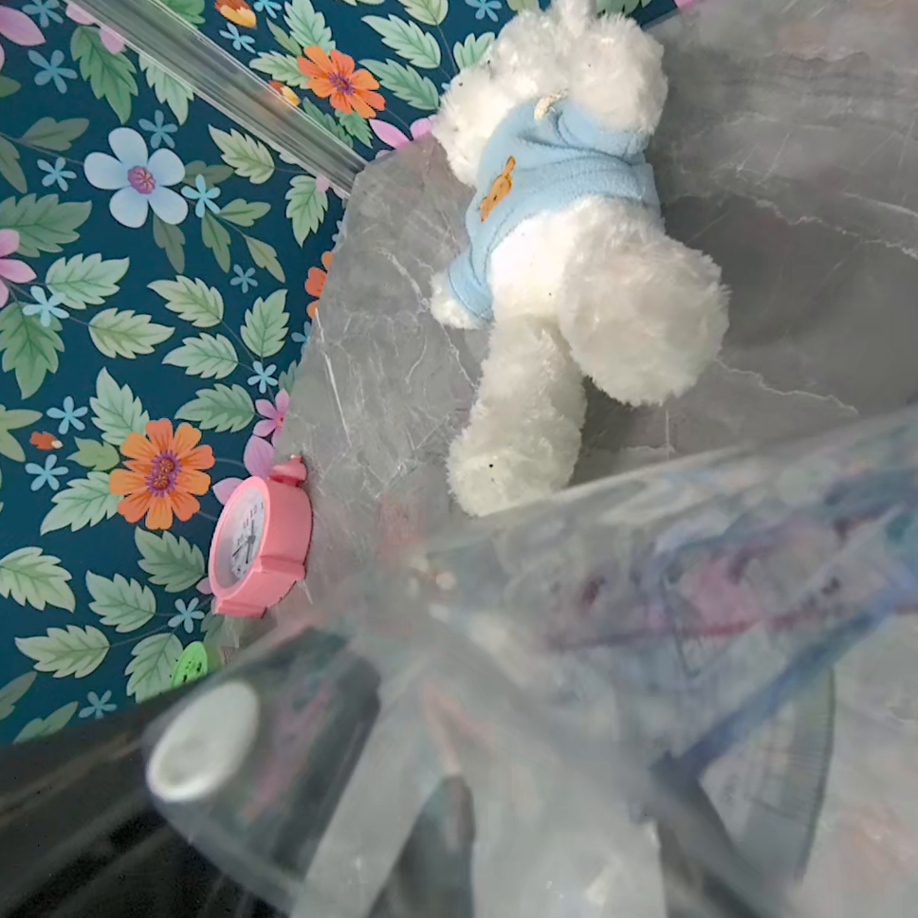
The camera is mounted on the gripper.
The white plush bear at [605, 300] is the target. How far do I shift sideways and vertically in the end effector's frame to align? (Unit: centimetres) 2.1 cm to the right; 2.2 cm up.
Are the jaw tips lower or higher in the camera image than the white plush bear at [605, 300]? Lower.
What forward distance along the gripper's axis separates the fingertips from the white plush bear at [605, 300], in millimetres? 190 mm.
